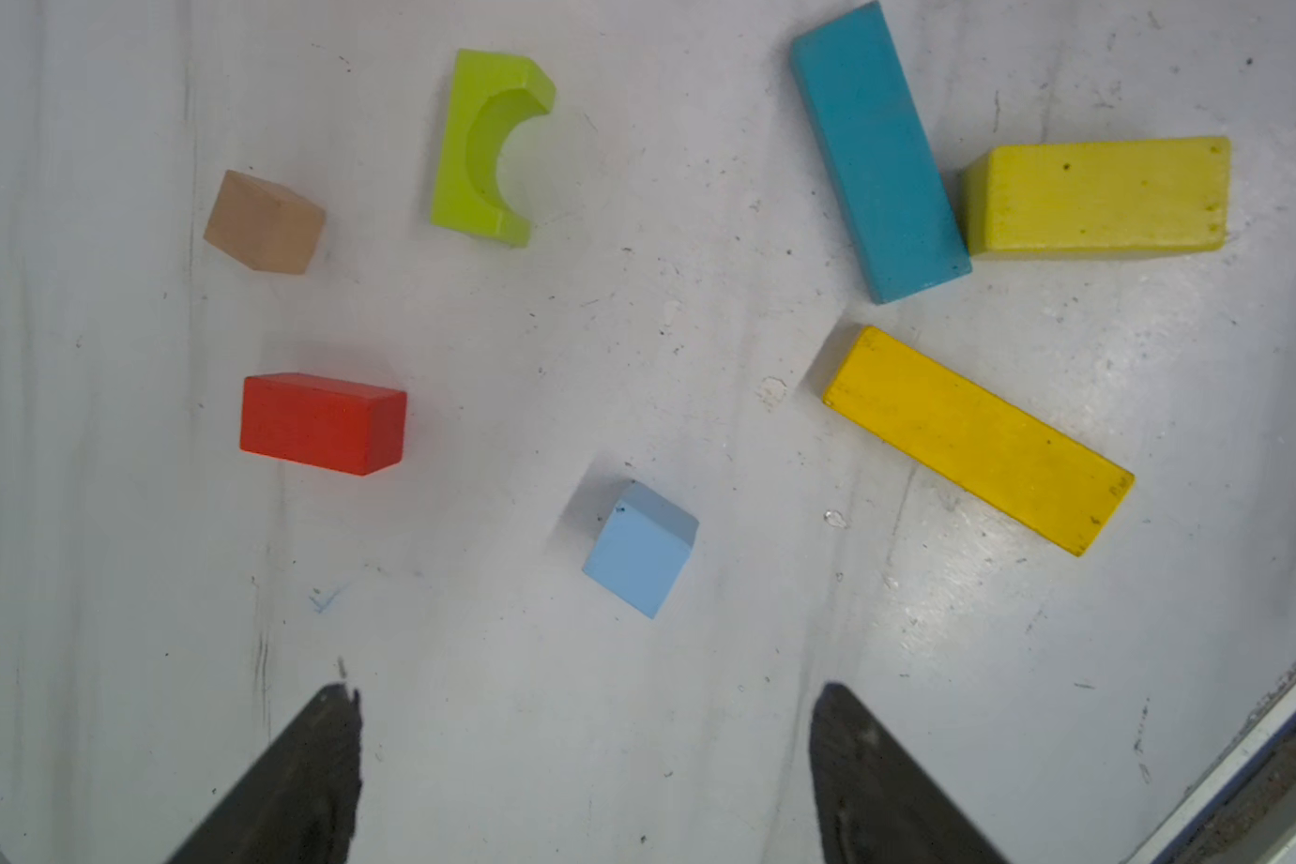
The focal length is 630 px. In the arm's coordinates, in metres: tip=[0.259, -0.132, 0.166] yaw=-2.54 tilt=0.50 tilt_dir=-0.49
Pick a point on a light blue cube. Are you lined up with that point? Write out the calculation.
Light blue cube: at (642, 549)
Going straight down, the gripper lands at: (664, 482)
Offset right in the image ≈ -0.004 m
Offset up in the image ≈ -0.015 m
Image right, in the arm's axes = (cos(yaw), sin(yaw)) = (cos(-2.54), sin(-2.54)) = (-0.824, -0.566)
Image up, in the arm's axes = (-sin(yaw), cos(yaw)) = (0.566, -0.824)
Move = offset right * image right + offset up * image up = -0.004 * (-0.824, -0.566) + (-0.015) * (0.566, -0.824) = (-0.005, 0.015) m
New position = tip + move = (0.259, -0.132) + (-0.005, 0.015) = (0.254, -0.117) m
Distance to move = sqrt((-0.005)^2 + 0.015^2) = 0.016 m
Lined up (within 0.02 m)? 0.016 < 0.02, so yes
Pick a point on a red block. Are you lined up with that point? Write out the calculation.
Red block: at (322, 422)
Going straight down, the gripper lands at: (664, 482)
Offset right in the image ≈ -0.130 m
Offset up in the image ≈ 0.021 m
Image right, in the arm's axes = (cos(yaw), sin(yaw)) = (cos(-2.54), sin(-2.54)) = (-0.824, -0.566)
Image up, in the arm's axes = (-sin(yaw), cos(yaw)) = (0.566, -0.824)
Move = offset right * image right + offset up * image up = -0.130 * (-0.824, -0.566) + 0.021 * (0.566, -0.824) = (0.119, 0.056) m
New position = tip + move = (0.259, -0.132) + (0.119, 0.056) = (0.378, -0.076) m
Distance to move = sqrt(0.119^2 + 0.056^2) = 0.132 m
Lined up (within 0.02 m)? 0.132 >= 0.02, so no
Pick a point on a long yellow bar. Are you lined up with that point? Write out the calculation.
Long yellow bar: at (978, 438)
Going straight down, the gripper lands at: (664, 482)
Offset right in the image ≈ 0.102 m
Offset up in the image ≈ 0.022 m
Image right, in the arm's axes = (cos(yaw), sin(yaw)) = (cos(-2.54), sin(-2.54)) = (-0.824, -0.566)
Image up, in the arm's axes = (-sin(yaw), cos(yaw)) = (0.566, -0.824)
Move = offset right * image right + offset up * image up = 0.102 * (-0.824, -0.566) + 0.022 * (0.566, -0.824) = (-0.072, -0.076) m
New position = tip + move = (0.259, -0.132) + (-0.072, -0.076) = (0.187, -0.208) m
Distance to move = sqrt((-0.072)^2 + (-0.076)^2) = 0.105 m
Lined up (within 0.02 m)? 0.105 >= 0.02, so no
